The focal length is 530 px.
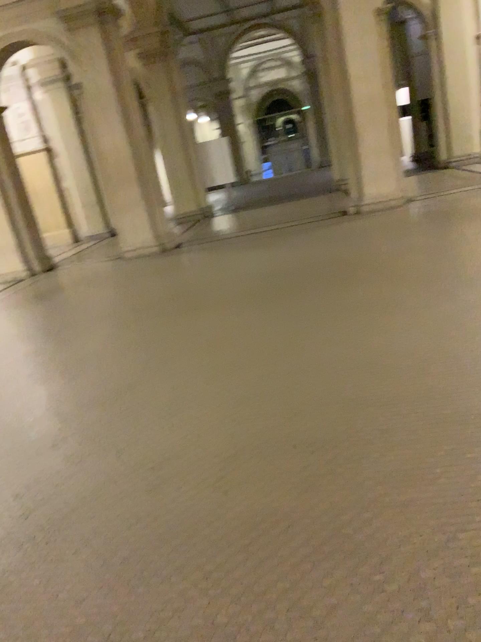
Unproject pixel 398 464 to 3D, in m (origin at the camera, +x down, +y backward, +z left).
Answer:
(0.64, -2.29, -0.68)

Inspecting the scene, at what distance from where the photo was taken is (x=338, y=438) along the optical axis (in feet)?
8.50

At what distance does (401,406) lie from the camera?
275 cm

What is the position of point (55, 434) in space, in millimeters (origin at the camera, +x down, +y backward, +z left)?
(749, -3338, 1152)

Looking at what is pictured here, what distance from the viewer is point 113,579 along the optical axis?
1998mm

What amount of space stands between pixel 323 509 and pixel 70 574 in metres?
1.02

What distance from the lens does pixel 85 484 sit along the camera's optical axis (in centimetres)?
270

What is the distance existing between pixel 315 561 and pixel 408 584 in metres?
0.32

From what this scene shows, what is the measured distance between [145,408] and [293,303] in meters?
1.91

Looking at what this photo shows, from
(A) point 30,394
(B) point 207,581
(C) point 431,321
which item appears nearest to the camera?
(B) point 207,581

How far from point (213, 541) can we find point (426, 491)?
2.80 feet

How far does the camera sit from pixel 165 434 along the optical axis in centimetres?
302

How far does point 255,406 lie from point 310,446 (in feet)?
2.00

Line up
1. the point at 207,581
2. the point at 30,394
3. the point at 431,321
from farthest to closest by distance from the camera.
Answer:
the point at 30,394 → the point at 431,321 → the point at 207,581

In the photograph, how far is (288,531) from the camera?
2037 mm

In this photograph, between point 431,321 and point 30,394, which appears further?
point 30,394

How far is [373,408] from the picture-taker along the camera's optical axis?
280cm

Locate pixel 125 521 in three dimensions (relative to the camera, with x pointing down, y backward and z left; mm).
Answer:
(902, -2322, 496)

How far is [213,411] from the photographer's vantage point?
3.18 meters

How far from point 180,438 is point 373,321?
1822 millimetres

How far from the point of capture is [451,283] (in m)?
4.41

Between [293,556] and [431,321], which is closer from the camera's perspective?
[293,556]
